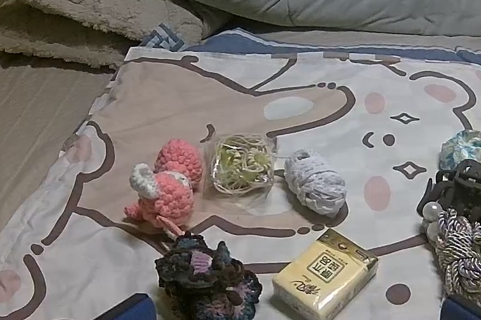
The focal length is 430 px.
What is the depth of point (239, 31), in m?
0.688
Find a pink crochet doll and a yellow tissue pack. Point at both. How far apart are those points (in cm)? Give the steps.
Pink crochet doll: at (166, 191), depth ≈ 38.0 cm
Yellow tissue pack: at (332, 270), depth ≈ 34.7 cm
Gap across the image ≈ 16.2 cm
Depth gap = 38.0 - 34.7 = 3.3 cm
Distance = √(gap across the image² + depth gap²) = √(16.2² + 3.3²) = 16.5 cm
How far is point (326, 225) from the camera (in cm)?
41.9
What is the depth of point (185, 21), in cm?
73.5
